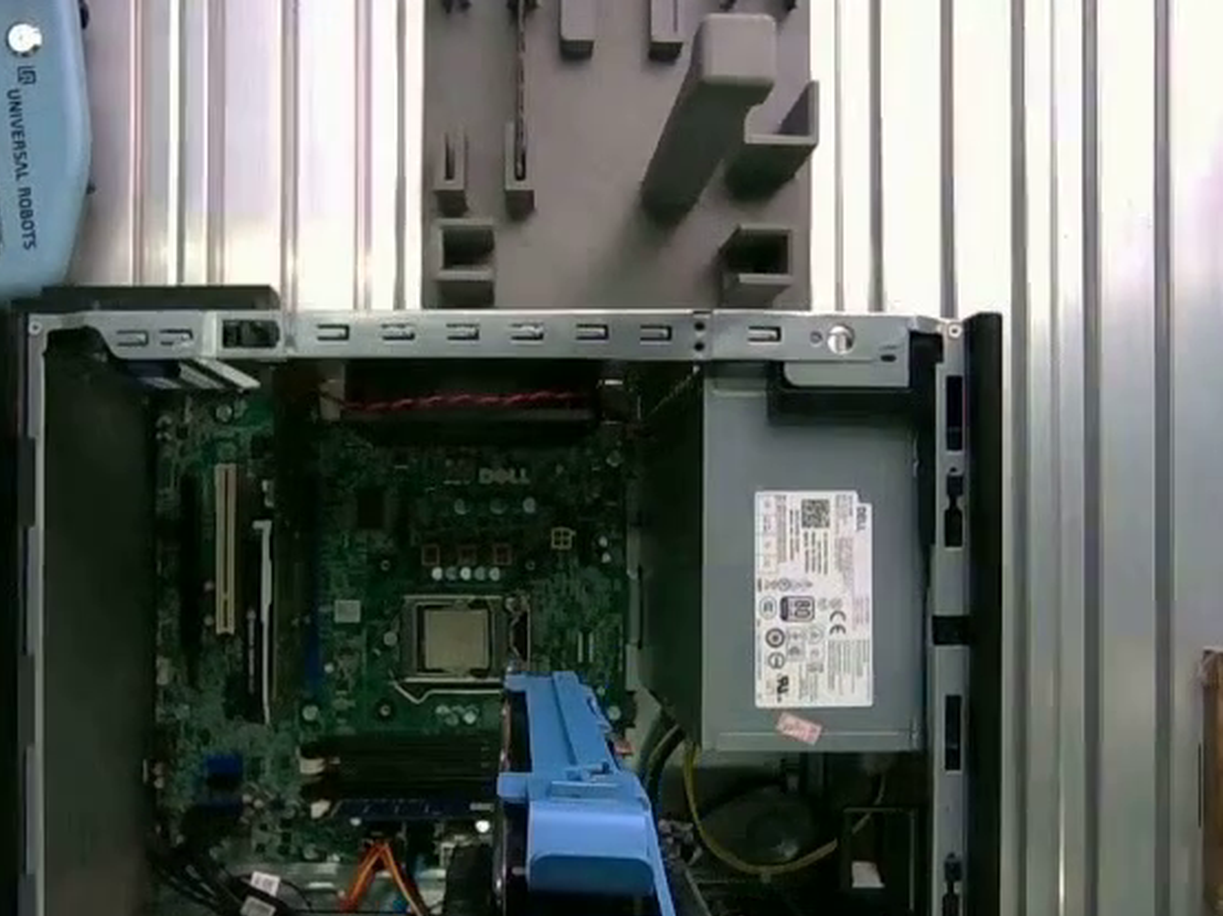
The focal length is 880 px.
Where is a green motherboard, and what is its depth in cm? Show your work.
Pixel: (356, 586)
Edge pixels: (158, 625), (626, 628)
Size in pixels = sqrt((626 - 158)^2 + (628 - 625)^2) = 468 px
Real size: about 24.2 cm
Distance = focal length * real size / size in pixels = 880 * 24.2 / 468 = 45.5 cm
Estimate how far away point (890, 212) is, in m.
0.47
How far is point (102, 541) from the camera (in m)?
0.37
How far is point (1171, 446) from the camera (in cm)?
47.1
